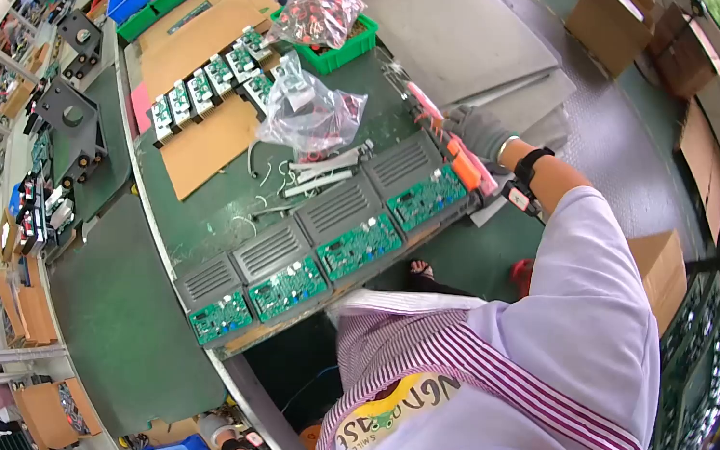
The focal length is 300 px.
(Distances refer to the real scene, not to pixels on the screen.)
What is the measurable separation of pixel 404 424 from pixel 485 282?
4.024 ft

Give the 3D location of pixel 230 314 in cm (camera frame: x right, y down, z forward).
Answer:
(-24.1, 17.5, 50.7)

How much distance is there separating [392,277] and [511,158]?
0.937 m

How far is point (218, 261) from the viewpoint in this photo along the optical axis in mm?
541

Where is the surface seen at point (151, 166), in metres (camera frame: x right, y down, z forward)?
(-0.535, -0.145, 0.615)

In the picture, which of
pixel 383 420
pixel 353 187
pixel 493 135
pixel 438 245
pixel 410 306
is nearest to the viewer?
pixel 383 420

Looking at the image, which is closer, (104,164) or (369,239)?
(369,239)

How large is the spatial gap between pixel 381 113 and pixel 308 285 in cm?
38.7

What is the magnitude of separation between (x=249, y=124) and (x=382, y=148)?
1.019 ft

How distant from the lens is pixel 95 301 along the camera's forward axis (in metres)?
0.537

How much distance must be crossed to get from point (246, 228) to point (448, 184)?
41.3cm

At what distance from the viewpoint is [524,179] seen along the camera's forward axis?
0.377 metres

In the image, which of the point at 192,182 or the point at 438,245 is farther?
the point at 438,245

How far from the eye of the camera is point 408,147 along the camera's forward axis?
57.2 centimetres

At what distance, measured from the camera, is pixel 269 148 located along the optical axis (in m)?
0.612

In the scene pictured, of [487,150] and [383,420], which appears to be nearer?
[383,420]

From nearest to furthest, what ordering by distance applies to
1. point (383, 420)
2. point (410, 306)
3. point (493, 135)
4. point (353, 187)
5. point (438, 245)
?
1. point (383, 420)
2. point (493, 135)
3. point (410, 306)
4. point (353, 187)
5. point (438, 245)

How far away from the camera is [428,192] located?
530 millimetres

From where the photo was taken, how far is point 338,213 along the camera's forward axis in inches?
21.72

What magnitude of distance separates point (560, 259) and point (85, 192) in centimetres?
110.9

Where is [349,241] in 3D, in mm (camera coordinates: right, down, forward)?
(-19, 28, 524)

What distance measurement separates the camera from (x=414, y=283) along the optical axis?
1259 millimetres

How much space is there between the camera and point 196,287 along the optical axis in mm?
538
